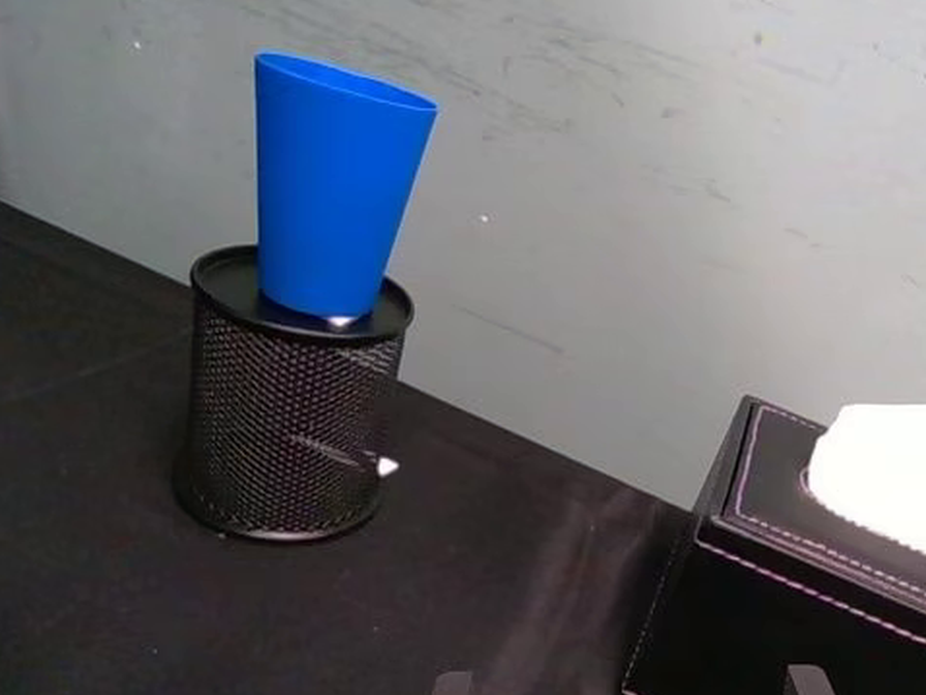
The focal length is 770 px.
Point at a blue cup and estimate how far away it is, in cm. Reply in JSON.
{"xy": [339, 134], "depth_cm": 24.7}
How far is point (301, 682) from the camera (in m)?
0.26
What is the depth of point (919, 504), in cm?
27.1
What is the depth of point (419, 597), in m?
0.31
